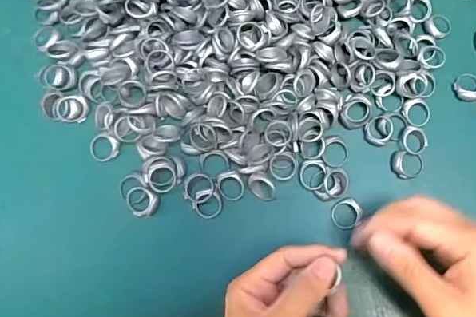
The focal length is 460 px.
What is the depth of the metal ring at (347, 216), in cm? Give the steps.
Opposite edges: (330, 214), (364, 214)
True size: about 2.5 cm
Size in pixels = 364 - 330 = 34 px
Depth = focal length * true size / size in pixels = 460 * 2.5 / 34 = 33.8 cm
